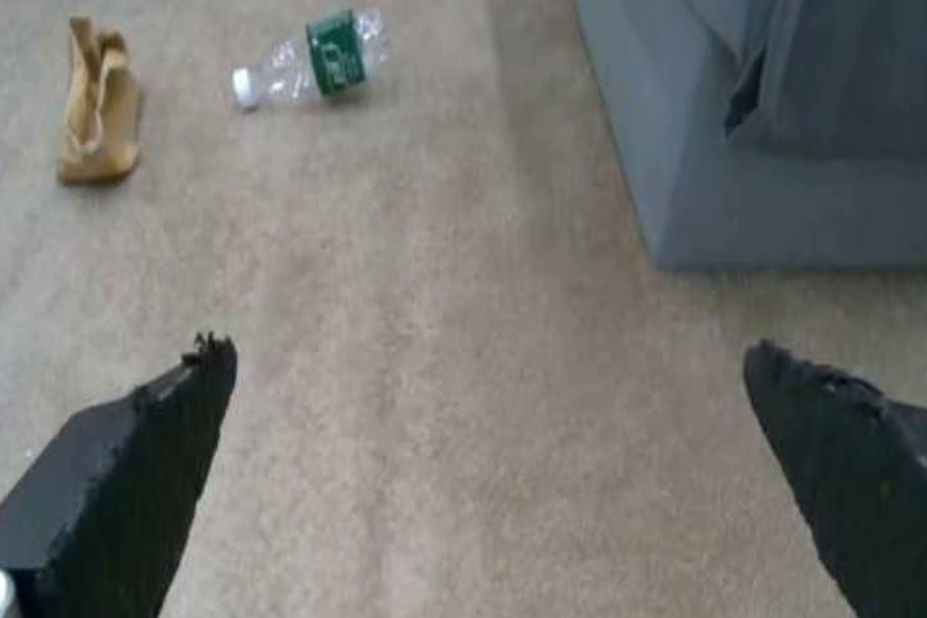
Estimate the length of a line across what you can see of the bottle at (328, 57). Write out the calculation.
Physical span ≈ 17.6 cm
Endpoints: (235, 91), (386, 36)
Span in pixels = √((386 - 235)² + (91 - 36)²) = 161 px
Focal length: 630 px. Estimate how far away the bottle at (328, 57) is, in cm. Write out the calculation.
Depth = focal length × physical span / span in pixels = 630 × 17.6 / 161 = 68.9 cm
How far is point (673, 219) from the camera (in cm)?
53.6
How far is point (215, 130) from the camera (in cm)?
70.3
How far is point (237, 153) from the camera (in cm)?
67.9
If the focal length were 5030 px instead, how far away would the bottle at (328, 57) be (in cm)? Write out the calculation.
Depth = focal length × physical span / span in pixels = 5030 × 17.6 / 161 = 549.9 cm
